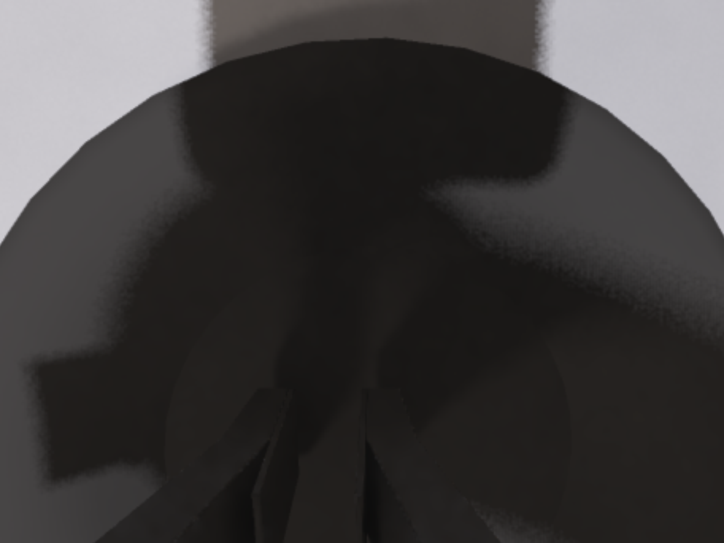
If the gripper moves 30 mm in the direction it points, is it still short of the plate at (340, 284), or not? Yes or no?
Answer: no
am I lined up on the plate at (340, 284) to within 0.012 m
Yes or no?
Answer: no
